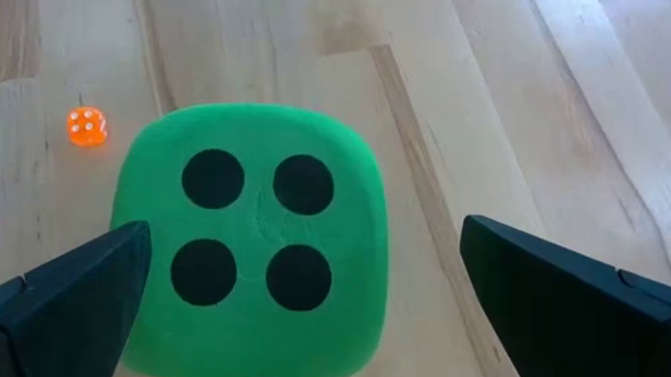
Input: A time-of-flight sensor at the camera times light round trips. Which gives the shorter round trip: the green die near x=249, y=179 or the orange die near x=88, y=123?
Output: the green die
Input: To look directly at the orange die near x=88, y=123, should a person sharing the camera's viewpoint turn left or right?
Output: left
